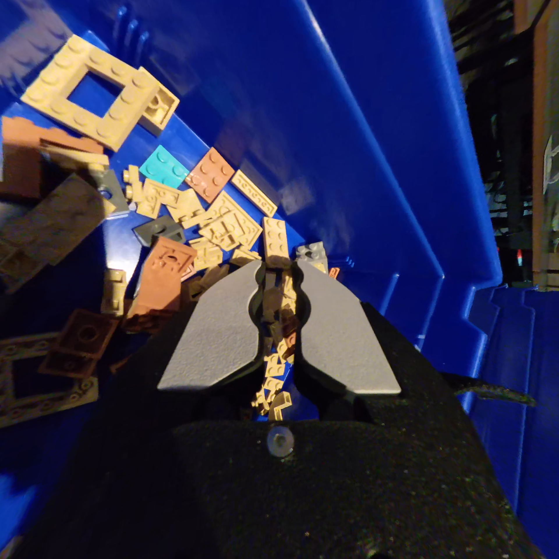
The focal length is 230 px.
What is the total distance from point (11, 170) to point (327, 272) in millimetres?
161

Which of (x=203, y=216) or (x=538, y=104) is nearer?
(x=203, y=216)

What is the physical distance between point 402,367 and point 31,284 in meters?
0.139

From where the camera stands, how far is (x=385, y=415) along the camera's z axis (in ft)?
0.191

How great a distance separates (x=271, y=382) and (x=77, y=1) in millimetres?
197

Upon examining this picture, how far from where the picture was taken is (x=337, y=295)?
9.9cm

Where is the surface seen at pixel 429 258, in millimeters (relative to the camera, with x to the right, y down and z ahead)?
(87, -12, 135)

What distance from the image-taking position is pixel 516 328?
258mm

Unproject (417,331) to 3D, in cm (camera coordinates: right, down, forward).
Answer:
(8.0, 3.0, 13.6)

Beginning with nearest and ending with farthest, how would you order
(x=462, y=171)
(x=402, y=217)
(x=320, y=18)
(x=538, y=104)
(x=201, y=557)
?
(x=201, y=557) < (x=320, y=18) < (x=462, y=171) < (x=402, y=217) < (x=538, y=104)

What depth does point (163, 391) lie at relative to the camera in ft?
0.205

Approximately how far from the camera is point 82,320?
0.098 metres

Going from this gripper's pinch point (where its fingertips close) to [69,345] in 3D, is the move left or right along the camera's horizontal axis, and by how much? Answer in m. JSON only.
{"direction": "left", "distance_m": 0.085}

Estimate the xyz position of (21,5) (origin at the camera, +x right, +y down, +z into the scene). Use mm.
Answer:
(-70, -74, 64)

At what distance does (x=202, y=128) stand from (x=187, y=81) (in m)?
0.020

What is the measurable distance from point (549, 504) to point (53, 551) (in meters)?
0.321

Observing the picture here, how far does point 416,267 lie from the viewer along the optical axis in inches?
5.77

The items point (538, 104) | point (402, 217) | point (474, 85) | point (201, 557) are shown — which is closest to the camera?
point (201, 557)

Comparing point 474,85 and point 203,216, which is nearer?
point 203,216

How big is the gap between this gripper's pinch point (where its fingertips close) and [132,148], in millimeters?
90

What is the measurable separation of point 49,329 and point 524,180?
5.853 ft

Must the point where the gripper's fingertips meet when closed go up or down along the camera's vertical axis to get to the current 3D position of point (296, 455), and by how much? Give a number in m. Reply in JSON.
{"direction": "down", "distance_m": 0.045}

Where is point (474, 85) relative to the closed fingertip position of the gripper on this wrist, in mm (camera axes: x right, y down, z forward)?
(1153, -1141, 1245)

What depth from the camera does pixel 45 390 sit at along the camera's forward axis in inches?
3.90

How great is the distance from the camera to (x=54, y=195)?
3.29 inches

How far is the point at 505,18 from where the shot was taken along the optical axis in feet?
3.383
